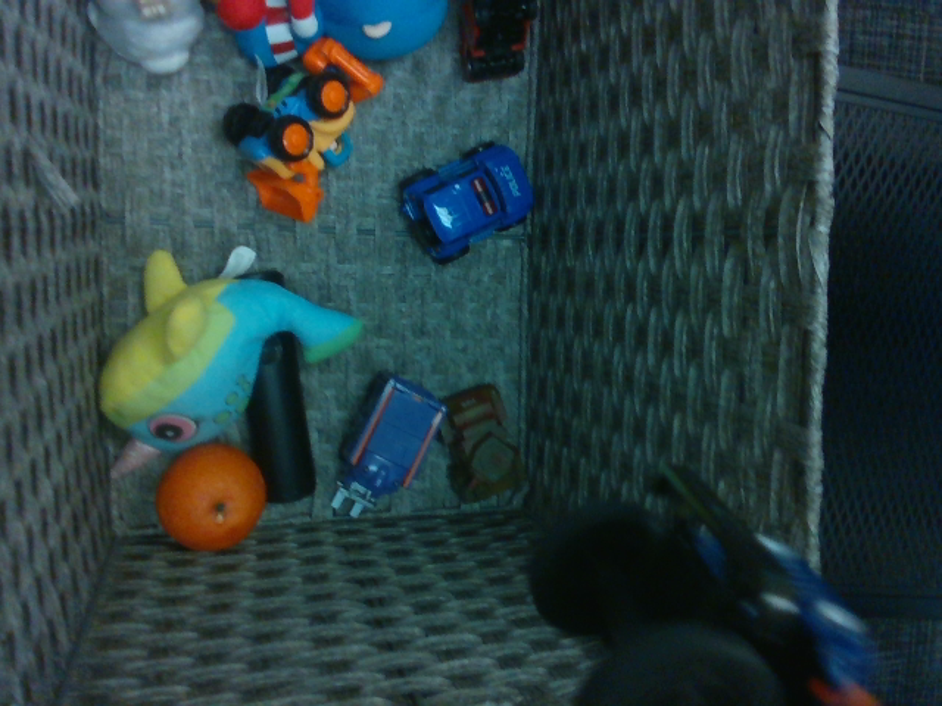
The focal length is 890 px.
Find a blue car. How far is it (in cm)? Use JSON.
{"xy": [464, 199], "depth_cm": 60.0}
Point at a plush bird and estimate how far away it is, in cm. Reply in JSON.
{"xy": [193, 362], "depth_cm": 53.8}
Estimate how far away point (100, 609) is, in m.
0.502
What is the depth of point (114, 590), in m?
0.523
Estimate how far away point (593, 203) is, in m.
0.570
